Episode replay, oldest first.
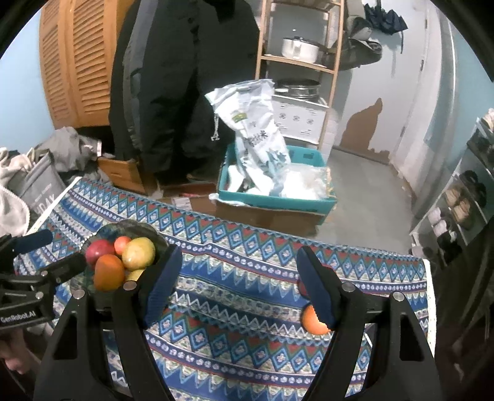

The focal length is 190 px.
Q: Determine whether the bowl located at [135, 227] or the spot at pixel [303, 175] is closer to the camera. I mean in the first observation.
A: the bowl located at [135, 227]
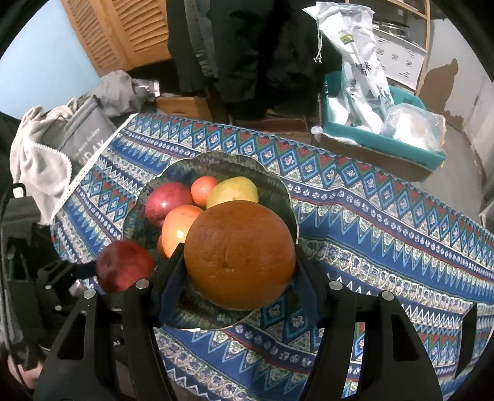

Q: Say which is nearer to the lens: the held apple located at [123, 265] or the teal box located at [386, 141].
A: the held apple
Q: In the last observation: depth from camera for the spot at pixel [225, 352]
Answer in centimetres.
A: 17.5 centimeters
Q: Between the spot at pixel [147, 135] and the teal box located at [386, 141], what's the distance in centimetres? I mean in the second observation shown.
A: 54.7 centimeters
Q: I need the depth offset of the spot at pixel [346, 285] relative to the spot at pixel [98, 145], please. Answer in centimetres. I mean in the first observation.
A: -76.3 centimeters
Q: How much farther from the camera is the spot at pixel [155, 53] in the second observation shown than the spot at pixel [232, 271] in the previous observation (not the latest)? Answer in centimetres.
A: 20.3 centimeters
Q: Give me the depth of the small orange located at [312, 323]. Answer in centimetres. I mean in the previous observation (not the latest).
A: 24.5 centimeters
